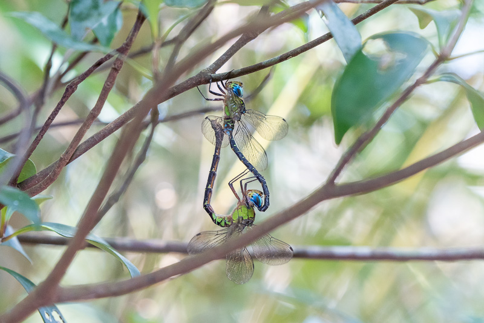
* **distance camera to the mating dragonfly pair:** 30.9 centimetres.
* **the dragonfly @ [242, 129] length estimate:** 7.2 centimetres.
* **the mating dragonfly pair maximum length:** 10.6 centimetres.
